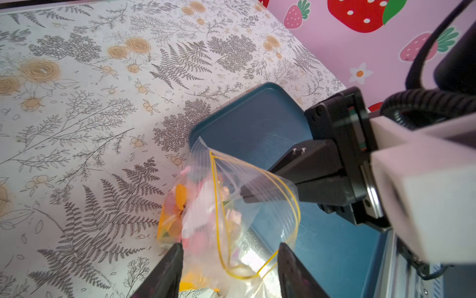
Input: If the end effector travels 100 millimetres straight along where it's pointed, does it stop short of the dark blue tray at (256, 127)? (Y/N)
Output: Y
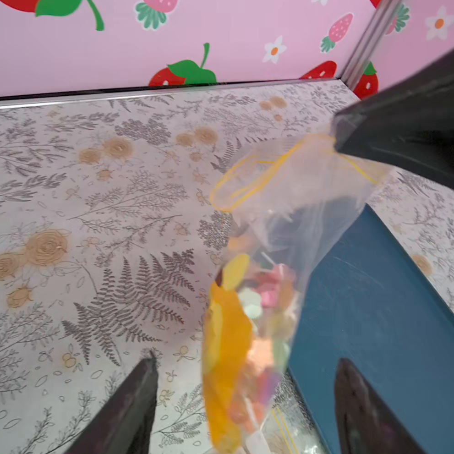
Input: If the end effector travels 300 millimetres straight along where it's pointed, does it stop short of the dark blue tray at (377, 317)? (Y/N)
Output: N
